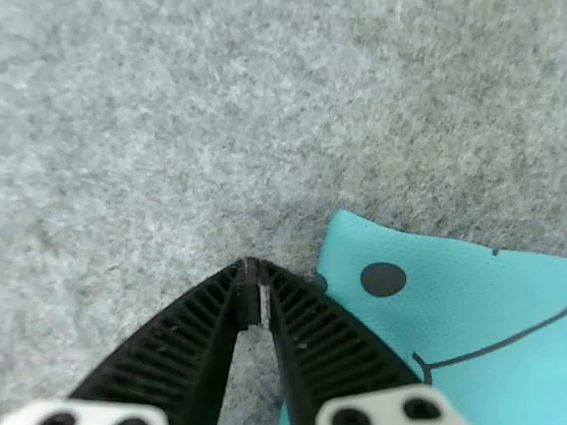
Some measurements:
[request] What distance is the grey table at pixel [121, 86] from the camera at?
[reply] About 109 millimetres
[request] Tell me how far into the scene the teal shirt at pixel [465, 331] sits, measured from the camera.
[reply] About 128 millimetres
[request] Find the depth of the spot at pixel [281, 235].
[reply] About 123 millimetres
